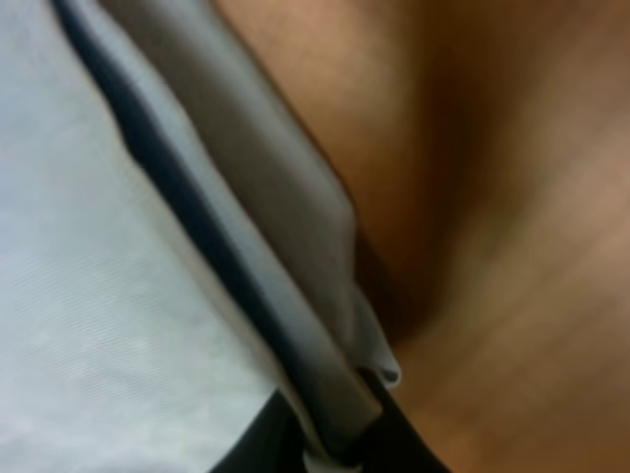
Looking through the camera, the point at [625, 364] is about 8.6 cm away.
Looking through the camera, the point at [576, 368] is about 9.0 cm away.
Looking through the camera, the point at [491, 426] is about 10.4 cm away.
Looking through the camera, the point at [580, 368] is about 9.0 cm away.
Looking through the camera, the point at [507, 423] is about 10.2 cm away.
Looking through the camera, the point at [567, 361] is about 8.9 cm away.
